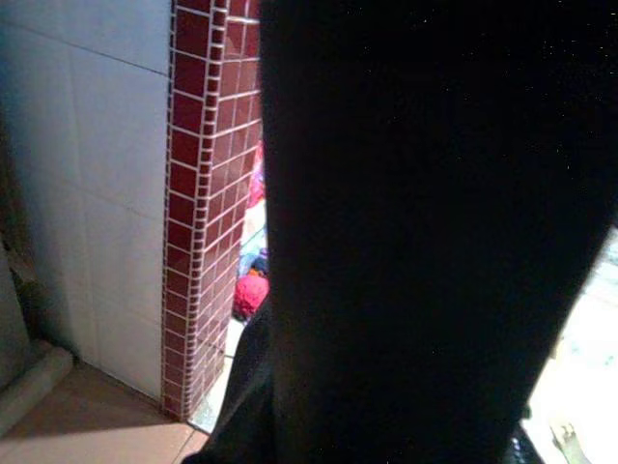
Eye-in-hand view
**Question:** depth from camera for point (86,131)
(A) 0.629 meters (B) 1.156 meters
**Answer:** (A) 0.629 meters

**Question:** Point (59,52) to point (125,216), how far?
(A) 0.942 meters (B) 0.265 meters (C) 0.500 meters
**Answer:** (B) 0.265 meters

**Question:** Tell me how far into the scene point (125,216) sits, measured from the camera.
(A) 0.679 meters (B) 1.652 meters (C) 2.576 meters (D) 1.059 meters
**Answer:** (A) 0.679 meters

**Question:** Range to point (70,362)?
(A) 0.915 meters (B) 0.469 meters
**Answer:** (A) 0.915 meters

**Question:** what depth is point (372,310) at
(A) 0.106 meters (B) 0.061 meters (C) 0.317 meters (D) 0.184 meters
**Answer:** (B) 0.061 meters

